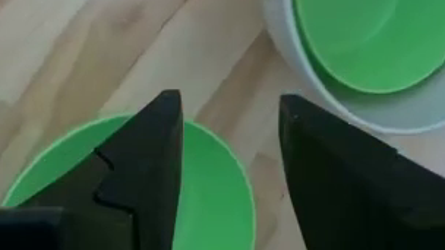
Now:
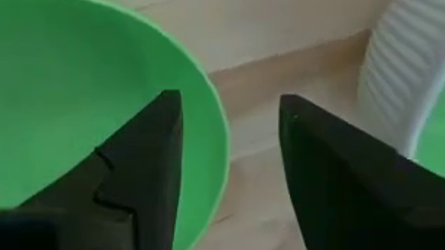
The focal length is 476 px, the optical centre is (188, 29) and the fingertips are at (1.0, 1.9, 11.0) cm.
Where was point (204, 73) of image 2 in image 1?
[190, 121]
